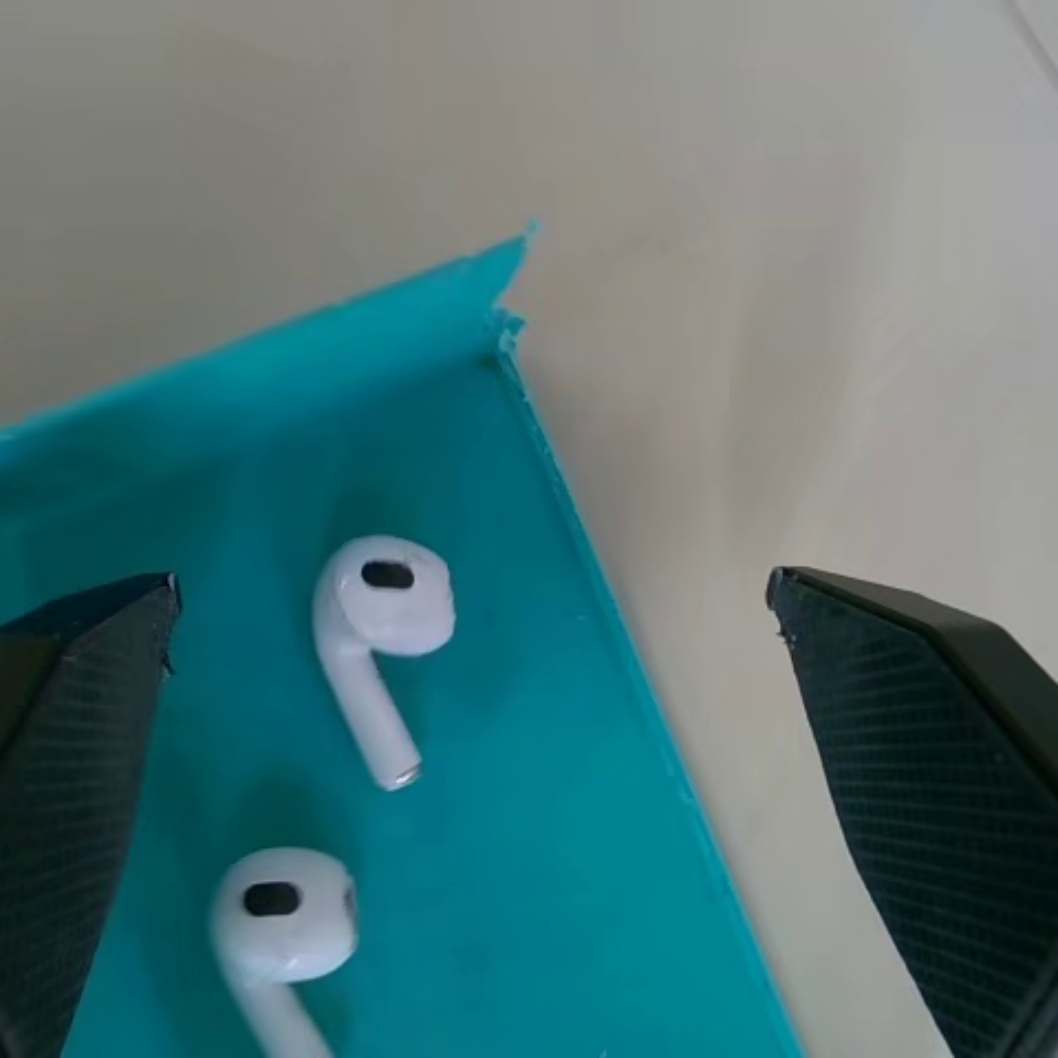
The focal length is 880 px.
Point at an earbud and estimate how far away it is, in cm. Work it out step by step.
Position in the image: (283, 924)
Endpoints: (217, 953), (351, 953)
Size in the image = 351 - 217 = 134 px
True size ~ 1.9 cm
Depth = focal length * true size / size in the image = 880 * 1.9 / 134 = 12.5 cm
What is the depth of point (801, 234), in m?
0.153
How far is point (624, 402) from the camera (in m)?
0.147
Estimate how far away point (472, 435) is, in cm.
14.5
